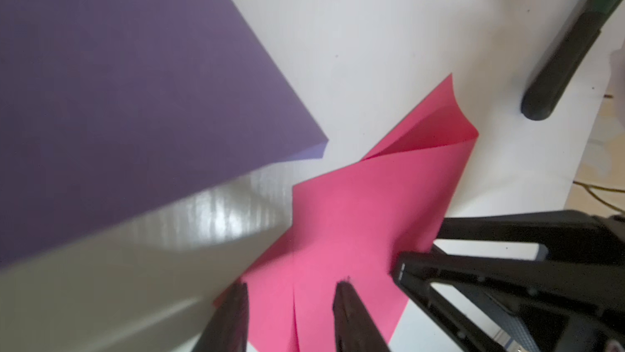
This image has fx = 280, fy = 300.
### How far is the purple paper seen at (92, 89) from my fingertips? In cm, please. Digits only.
8.2

